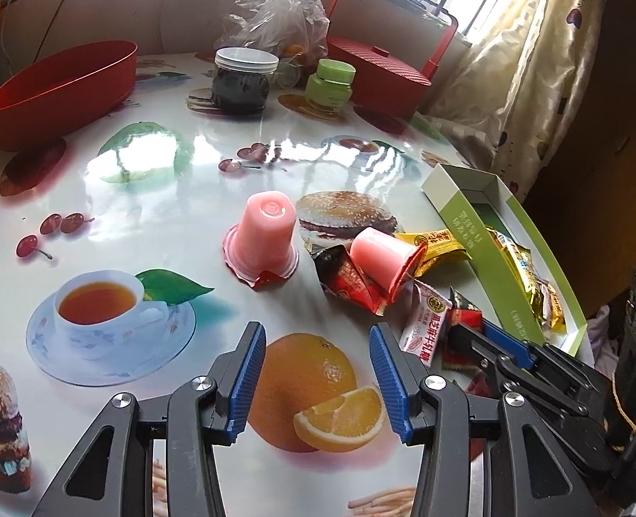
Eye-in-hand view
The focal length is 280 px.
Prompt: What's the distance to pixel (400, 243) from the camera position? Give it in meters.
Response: Roughly 0.168 m from the viewpoint.

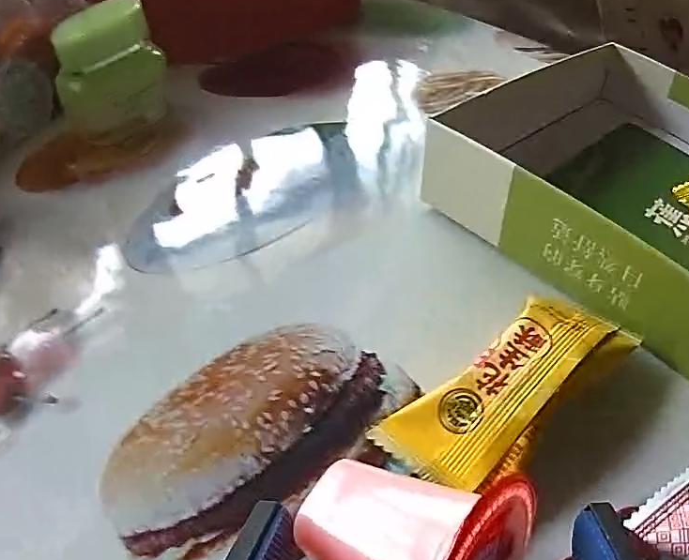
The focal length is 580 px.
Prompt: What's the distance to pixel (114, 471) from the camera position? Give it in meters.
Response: Roughly 0.147 m from the viewpoint.

